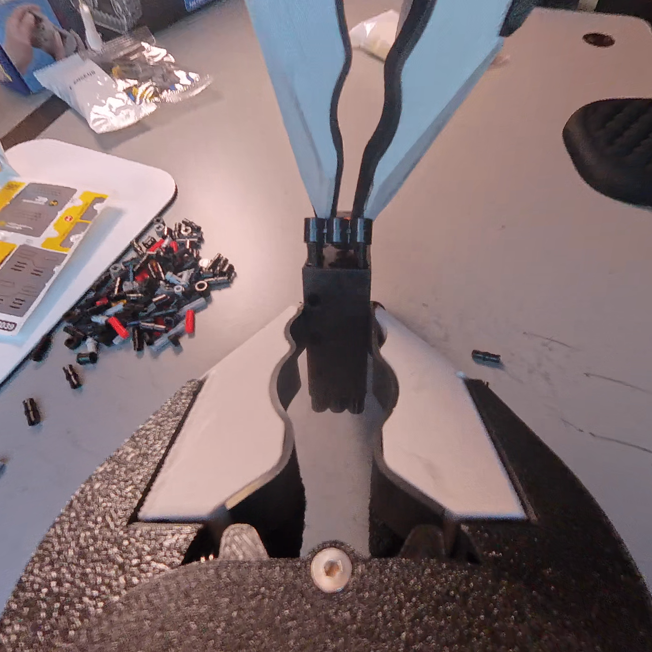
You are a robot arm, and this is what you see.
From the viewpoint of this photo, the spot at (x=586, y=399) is 19.5 cm away.
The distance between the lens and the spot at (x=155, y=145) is 34.0 cm.
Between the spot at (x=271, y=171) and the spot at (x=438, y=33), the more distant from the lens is the spot at (x=271, y=171).
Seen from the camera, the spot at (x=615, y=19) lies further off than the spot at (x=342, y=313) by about 31.9 cm.
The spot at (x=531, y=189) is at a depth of 29.2 cm.
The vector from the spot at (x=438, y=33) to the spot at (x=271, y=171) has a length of 24.6 cm.
